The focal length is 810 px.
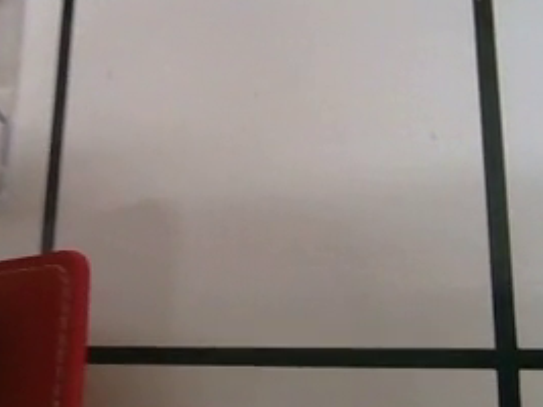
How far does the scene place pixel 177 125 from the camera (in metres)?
0.189

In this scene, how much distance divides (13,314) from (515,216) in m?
0.099

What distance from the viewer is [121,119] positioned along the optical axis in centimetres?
19.4

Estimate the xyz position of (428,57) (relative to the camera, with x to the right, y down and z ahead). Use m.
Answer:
(0.032, -0.031, 0.181)

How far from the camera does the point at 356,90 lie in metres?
0.182

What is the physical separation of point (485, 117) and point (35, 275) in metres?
0.096

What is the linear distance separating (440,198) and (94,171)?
7.9 centimetres

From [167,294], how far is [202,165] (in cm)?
3.0

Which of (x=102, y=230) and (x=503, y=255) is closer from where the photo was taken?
(x=503, y=255)

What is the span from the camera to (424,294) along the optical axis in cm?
16.6

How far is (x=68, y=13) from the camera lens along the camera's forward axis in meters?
0.207

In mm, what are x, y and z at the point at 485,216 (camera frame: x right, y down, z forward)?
(41, 3, 168)

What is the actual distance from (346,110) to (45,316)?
0.080m

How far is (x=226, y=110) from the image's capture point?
18.8cm

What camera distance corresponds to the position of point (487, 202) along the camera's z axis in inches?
6.66

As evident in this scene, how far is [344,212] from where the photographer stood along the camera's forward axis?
0.175 m

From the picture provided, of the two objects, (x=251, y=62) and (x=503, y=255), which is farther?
(x=251, y=62)

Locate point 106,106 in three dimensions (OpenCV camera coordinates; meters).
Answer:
(-0.041, -0.024, 0.196)

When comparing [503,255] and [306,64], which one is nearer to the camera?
[503,255]

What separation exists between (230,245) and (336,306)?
2.7 centimetres

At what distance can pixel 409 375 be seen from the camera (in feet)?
0.532
